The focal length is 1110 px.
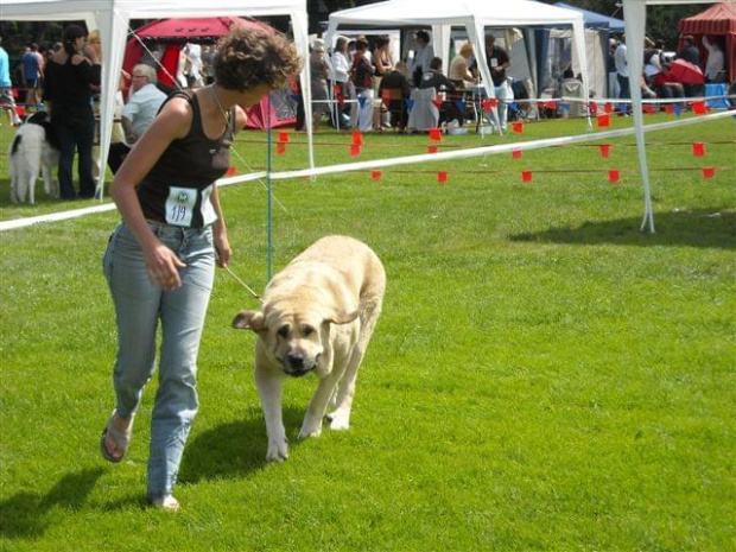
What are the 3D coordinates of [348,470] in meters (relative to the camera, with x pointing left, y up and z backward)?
(0.09, -0.89, -5.09)

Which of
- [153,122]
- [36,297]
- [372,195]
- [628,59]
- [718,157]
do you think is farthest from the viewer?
[718,157]

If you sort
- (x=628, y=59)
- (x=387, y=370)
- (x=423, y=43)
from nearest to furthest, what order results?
(x=387, y=370), (x=628, y=59), (x=423, y=43)

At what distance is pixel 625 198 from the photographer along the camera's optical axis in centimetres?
1329

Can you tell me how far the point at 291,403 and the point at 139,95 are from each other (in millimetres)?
7117

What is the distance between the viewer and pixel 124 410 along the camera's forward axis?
4.75 meters

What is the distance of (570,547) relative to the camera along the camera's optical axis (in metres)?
4.22

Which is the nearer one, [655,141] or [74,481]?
[74,481]

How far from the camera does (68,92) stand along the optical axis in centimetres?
1420

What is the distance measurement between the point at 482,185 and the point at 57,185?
594 centimetres

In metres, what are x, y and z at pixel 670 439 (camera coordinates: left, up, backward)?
(-1.45, -0.79, -5.32)

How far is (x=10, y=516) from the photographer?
4668 millimetres

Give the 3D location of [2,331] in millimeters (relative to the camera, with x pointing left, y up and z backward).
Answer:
(2526, -386, -7684)

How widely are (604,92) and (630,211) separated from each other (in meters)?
22.2

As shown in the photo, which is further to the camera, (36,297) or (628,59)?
(628,59)

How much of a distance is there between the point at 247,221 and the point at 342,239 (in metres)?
6.10

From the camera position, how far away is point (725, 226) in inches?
448

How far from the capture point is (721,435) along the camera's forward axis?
535cm

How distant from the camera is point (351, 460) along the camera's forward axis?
17.1 feet

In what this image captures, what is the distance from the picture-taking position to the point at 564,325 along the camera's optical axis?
756 cm

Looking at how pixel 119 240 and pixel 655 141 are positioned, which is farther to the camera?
pixel 655 141

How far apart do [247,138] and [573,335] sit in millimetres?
16225

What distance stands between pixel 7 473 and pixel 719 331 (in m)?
4.55
